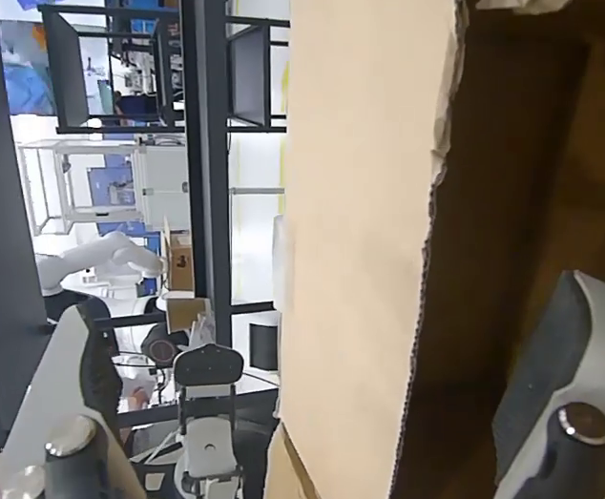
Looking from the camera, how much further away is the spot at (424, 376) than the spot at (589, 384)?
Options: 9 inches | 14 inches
9 inches

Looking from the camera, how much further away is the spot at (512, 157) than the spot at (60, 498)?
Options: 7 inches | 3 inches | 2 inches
7 inches

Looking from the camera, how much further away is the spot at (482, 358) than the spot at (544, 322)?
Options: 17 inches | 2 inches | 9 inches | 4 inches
9 inches

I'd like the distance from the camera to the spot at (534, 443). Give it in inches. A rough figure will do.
3 inches

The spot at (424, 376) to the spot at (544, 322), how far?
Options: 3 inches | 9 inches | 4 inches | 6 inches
9 inches

